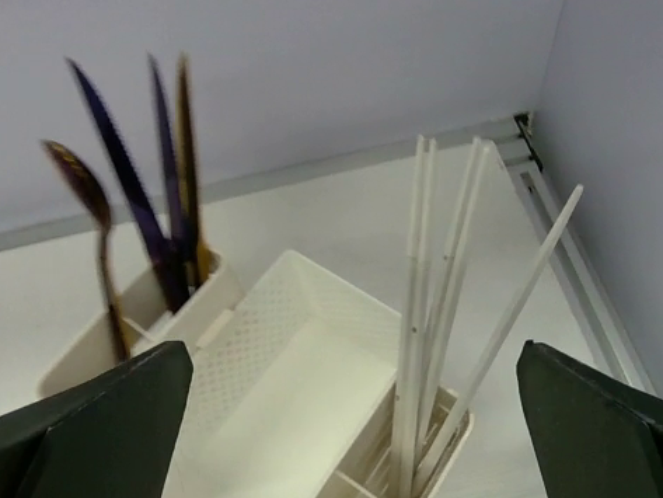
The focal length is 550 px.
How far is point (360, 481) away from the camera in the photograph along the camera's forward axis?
0.27 meters

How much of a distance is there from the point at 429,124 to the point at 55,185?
1.182 ft

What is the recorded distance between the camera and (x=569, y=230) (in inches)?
19.43

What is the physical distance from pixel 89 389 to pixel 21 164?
46.0 cm

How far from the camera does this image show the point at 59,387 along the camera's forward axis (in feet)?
1.03

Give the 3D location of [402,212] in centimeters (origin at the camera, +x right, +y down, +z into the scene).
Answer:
(6.4, -3.2, 49.8)

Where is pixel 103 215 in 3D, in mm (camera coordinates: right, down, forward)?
(-120, -17, 295)

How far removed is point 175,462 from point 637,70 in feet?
1.38

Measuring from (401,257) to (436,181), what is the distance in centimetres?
8.7

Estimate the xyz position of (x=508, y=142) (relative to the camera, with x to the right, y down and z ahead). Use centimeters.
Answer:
(17.5, -10.5, 54.5)

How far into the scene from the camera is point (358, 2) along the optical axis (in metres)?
0.43

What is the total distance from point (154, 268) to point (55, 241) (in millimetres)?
244

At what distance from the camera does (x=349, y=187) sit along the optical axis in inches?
20.47

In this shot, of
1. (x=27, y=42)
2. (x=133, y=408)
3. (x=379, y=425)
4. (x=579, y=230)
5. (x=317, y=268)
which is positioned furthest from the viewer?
(x=579, y=230)

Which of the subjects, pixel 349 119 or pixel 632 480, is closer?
pixel 632 480

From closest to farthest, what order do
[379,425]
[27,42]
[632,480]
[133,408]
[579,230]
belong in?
1. [632,480]
2. [133,408]
3. [379,425]
4. [27,42]
5. [579,230]

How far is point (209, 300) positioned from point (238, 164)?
0.795ft

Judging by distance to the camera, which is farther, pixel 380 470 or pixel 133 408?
pixel 380 470

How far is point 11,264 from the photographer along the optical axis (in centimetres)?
51.9

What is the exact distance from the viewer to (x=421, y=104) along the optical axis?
1.722ft

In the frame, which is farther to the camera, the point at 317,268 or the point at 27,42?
the point at 27,42

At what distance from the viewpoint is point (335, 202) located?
51.3 centimetres

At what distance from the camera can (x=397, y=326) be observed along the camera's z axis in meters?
0.35
